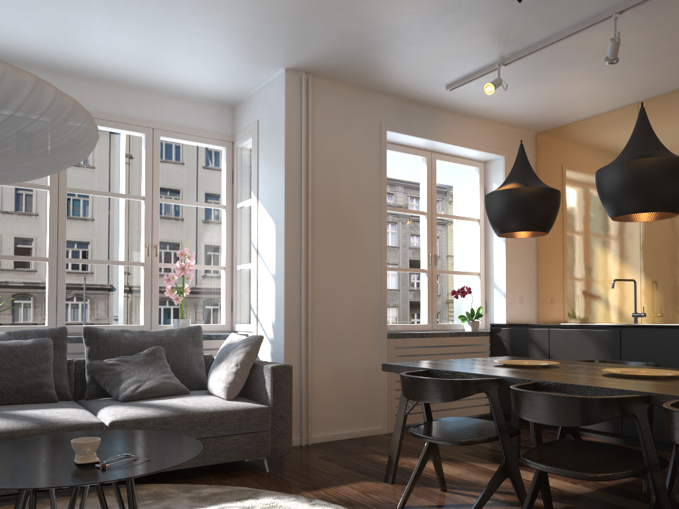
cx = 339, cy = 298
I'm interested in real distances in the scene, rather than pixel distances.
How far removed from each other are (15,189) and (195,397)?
5693 centimetres

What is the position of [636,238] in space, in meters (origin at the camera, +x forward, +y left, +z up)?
(5.01, -2.54, 0.51)

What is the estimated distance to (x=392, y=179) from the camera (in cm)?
5970

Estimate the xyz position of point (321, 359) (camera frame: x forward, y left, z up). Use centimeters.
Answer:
(446, 13, -46)

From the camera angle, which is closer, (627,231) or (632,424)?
(632,424)

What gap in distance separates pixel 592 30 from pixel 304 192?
219 cm

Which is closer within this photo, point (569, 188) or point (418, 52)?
point (418, 52)

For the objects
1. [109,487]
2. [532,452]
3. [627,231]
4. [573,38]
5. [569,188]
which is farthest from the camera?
[569,188]

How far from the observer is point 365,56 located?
163 inches

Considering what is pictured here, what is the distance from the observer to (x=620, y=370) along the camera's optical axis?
2.84m

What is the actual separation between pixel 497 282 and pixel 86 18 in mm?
4032

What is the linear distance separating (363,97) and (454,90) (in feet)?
2.44

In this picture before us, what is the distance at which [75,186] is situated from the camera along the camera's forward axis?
53.5m

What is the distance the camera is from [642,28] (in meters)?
3.74

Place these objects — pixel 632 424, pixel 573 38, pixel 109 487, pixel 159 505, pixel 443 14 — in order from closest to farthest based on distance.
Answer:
pixel 159 505 → pixel 109 487 → pixel 443 14 → pixel 573 38 → pixel 632 424

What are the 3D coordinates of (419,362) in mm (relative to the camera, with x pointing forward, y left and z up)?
(3446, -470, -378)

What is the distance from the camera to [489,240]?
5.77 metres

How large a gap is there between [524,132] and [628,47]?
182 centimetres

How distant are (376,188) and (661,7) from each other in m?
2.23

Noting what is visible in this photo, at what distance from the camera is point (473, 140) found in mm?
5418

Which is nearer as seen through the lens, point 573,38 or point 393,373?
point 573,38

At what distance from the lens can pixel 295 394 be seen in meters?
4.33

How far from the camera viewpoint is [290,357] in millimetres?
4311
